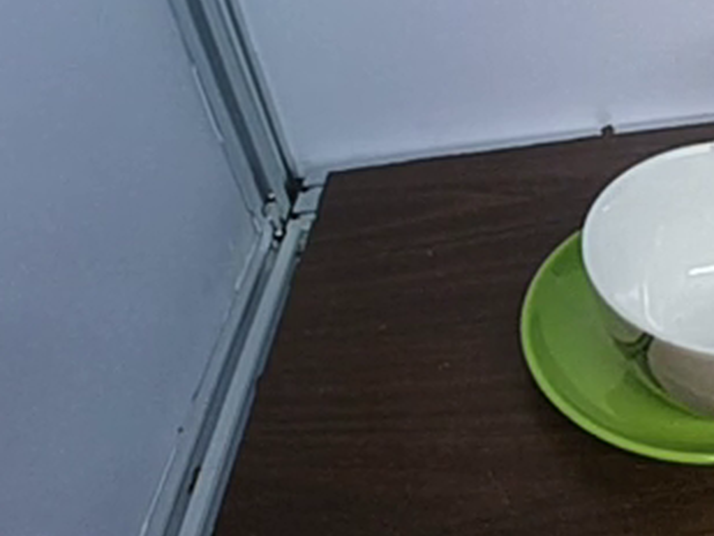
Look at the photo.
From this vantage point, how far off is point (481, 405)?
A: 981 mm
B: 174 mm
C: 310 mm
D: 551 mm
C
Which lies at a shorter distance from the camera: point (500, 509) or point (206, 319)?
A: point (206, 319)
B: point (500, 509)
B
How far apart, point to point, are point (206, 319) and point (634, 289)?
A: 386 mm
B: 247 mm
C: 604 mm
B
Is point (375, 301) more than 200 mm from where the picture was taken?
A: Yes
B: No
A
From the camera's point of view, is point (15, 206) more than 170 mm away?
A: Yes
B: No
A
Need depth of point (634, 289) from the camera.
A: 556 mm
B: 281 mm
B
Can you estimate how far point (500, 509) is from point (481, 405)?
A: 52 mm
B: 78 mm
A
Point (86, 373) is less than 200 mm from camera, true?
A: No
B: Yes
A
